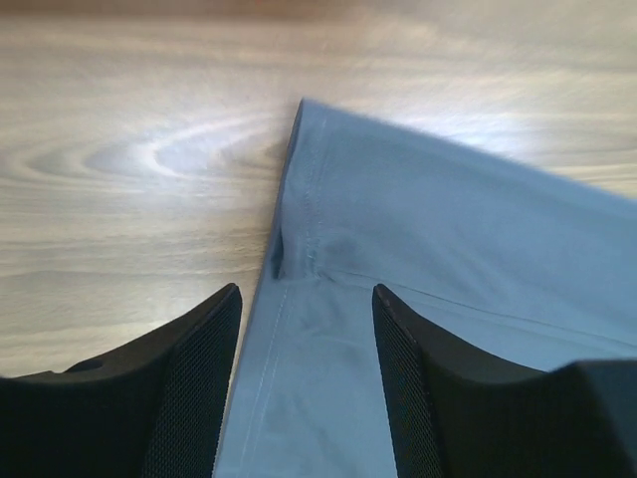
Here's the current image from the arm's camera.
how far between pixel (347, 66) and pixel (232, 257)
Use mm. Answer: about 122 mm
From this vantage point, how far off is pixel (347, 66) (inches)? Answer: about 8.2 in
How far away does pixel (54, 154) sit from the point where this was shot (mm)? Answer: about 196 mm
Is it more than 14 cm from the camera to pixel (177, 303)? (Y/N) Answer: Y
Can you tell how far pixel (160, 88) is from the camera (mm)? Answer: about 197 mm
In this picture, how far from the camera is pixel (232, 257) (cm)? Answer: about 21.9 cm
